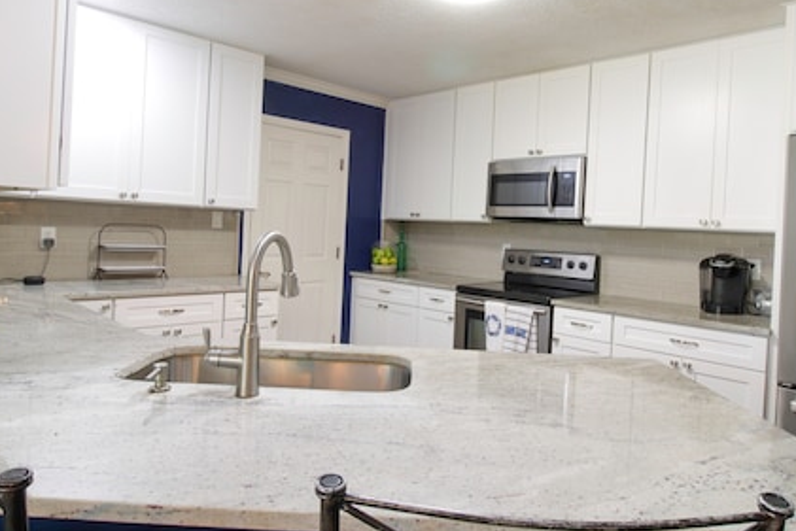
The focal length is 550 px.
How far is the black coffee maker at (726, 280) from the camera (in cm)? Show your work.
Edges: (726, 253), (726, 314)
Real size: about 33.9 cm
Size in the image = 314 - 253 = 61 px
Distance = focal length * real size / size in the image = 550 * 33.9 / 61 = 305.7 cm
